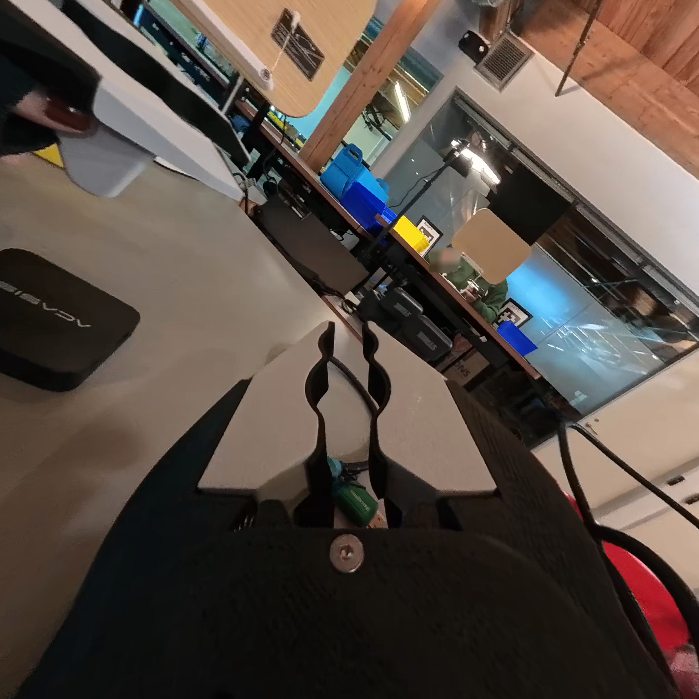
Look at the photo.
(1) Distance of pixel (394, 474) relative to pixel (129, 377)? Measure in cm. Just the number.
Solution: 15.0
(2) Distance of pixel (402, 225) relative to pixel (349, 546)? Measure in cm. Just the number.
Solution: 208.2
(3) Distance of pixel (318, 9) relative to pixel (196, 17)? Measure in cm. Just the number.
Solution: 16.7
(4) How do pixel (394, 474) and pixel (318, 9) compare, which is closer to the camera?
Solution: pixel (394, 474)
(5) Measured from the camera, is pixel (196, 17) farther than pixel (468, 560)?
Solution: yes
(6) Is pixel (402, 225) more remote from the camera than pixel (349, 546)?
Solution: yes
